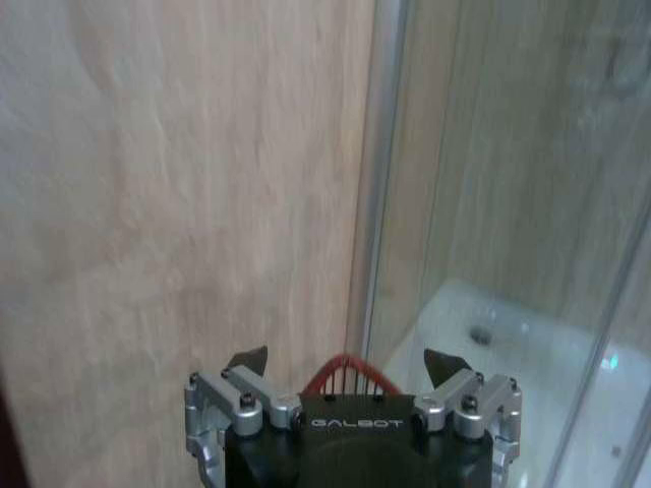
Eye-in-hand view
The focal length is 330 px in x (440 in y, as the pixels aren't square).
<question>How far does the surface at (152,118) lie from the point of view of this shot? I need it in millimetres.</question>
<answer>269 mm</answer>
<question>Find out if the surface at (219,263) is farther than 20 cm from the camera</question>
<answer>yes</answer>
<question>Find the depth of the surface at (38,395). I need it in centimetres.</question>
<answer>25.5 cm</answer>
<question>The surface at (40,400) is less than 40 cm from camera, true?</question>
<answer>yes</answer>
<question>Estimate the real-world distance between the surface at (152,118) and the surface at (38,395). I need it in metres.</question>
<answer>0.186 m</answer>
